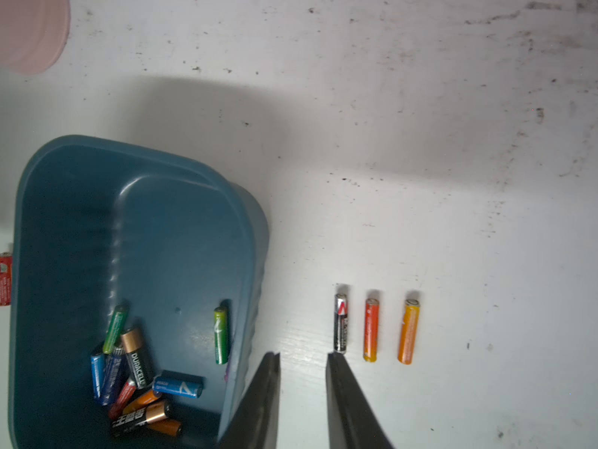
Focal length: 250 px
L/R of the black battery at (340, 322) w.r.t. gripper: Right
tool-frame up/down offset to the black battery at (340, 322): 0.058 m down
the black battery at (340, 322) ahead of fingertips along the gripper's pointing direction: 0.075 m
